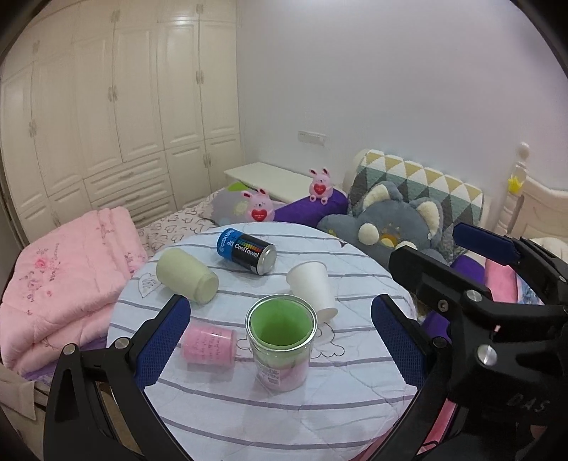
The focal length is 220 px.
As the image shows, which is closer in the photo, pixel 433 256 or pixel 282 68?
pixel 433 256

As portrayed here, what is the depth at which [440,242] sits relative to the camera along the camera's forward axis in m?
0.731

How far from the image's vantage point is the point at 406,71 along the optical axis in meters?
0.734

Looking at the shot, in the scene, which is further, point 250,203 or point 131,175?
point 131,175

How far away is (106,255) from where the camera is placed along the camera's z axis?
73.4cm

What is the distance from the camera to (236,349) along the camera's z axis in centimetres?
28.8

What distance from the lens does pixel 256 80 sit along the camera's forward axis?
153.7cm

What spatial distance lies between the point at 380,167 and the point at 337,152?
1.381 feet

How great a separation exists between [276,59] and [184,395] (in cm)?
189.2

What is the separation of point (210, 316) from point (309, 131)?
1403 mm

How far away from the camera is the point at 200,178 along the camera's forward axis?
1.961 meters

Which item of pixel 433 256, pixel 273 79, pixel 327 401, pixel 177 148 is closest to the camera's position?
pixel 327 401

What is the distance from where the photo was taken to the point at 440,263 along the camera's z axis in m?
0.073

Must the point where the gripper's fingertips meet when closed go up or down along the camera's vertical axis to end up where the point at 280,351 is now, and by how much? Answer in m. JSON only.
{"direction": "down", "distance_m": 0.064}

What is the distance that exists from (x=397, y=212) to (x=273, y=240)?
0.566 m

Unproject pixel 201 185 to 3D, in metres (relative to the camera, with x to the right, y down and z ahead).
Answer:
(-0.757, -0.467, 1.997)

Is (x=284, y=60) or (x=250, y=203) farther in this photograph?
(x=284, y=60)

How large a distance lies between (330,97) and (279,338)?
4.514 ft

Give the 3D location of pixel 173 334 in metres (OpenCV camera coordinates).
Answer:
(-0.050, 0.048, 0.087)

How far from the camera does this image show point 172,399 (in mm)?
207

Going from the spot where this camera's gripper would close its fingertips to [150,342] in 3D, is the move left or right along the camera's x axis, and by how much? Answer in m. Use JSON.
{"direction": "left", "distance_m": 0.051}

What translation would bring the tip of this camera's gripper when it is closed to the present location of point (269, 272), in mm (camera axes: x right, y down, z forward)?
(-19, 42, 297)

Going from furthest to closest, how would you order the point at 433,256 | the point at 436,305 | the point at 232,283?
the point at 433,256 > the point at 232,283 > the point at 436,305

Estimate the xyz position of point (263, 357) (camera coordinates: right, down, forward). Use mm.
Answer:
(-14, 115, 180)

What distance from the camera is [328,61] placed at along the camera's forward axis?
1023mm

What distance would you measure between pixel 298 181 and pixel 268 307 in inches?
54.18

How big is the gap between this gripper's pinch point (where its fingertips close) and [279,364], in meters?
0.099
